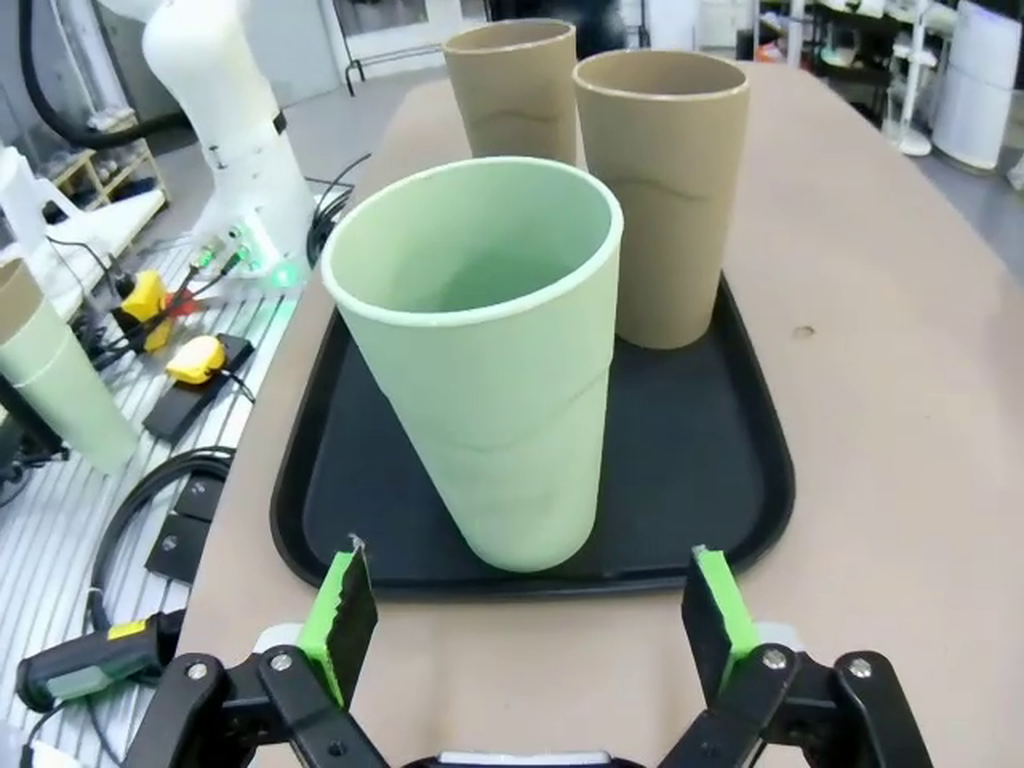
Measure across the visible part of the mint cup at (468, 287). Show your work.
Physical span ≈ 13.1 cm
Endpoints: (451, 512), (478, 160)
Apparent span = √((478 − 451)² + (512 − 160)²) = 353 px
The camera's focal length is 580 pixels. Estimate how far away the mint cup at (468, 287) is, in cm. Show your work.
Distance from the camera = focal length × physical span ÷ apparent span = 580 × 13.1 ÷ 353 = 21.5 cm
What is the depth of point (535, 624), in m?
0.241
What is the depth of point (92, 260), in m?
0.751
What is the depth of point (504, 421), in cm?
16.0
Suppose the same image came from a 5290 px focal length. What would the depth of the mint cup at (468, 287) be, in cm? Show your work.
Distance from the camera = focal length × physical span ÷ apparent span = 5290 × 13.1 ÷ 353 = 196.3 cm
